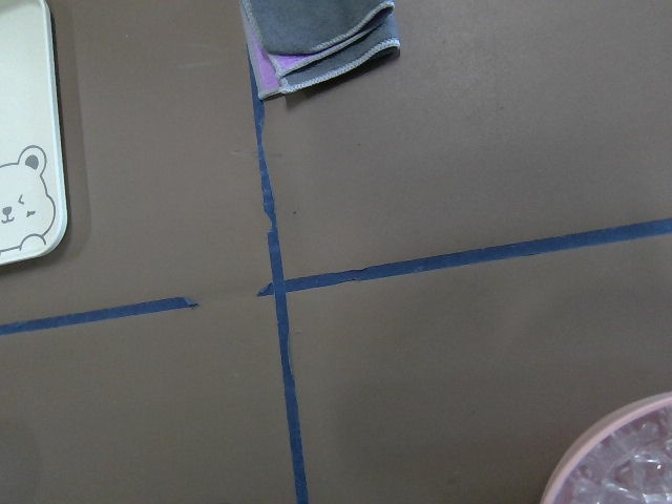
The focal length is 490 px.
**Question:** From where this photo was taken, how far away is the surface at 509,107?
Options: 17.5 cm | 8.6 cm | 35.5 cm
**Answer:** 35.5 cm

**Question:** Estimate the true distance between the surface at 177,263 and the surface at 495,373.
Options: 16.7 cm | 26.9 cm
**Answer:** 26.9 cm

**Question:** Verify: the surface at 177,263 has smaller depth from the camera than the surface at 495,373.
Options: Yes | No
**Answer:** No

